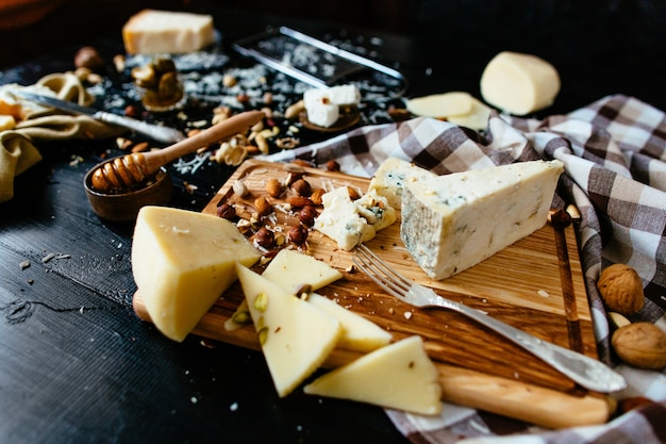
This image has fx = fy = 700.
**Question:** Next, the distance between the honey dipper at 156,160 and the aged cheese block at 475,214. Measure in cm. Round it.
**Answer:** 25 cm

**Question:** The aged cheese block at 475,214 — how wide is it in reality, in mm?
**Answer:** 57 mm

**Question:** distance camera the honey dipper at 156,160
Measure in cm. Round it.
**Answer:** 54 cm

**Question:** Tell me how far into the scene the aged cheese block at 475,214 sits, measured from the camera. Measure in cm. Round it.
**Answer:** 44 cm

